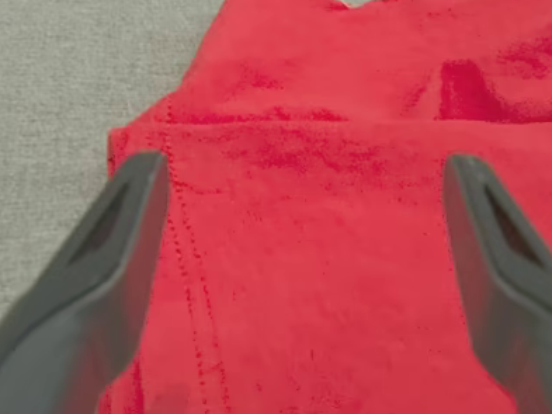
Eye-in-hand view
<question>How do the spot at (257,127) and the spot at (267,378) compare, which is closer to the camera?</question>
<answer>The spot at (267,378).</answer>
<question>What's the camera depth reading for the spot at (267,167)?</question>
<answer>Approx. 201mm.</answer>
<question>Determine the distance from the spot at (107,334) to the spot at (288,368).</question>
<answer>Approx. 87mm.</answer>
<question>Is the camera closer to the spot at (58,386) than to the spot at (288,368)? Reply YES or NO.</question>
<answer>YES.</answer>
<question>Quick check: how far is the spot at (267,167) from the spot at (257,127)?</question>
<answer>Approx. 14mm.</answer>
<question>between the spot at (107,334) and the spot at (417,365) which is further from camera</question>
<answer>The spot at (417,365).</answer>
